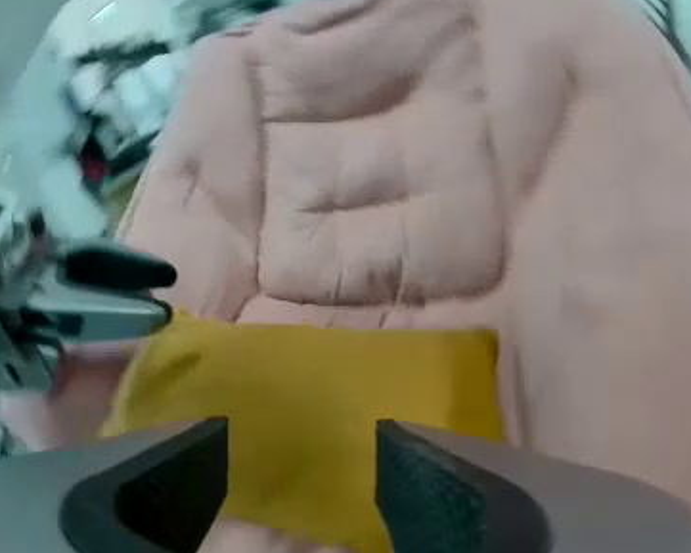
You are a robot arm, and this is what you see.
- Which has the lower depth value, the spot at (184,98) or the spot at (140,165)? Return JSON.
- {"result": "spot at (184,98)"}
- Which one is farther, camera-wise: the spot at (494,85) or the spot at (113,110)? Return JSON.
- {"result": "spot at (113,110)"}
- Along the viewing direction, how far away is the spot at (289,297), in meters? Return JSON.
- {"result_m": 0.430}
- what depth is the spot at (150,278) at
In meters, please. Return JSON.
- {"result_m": 0.218}
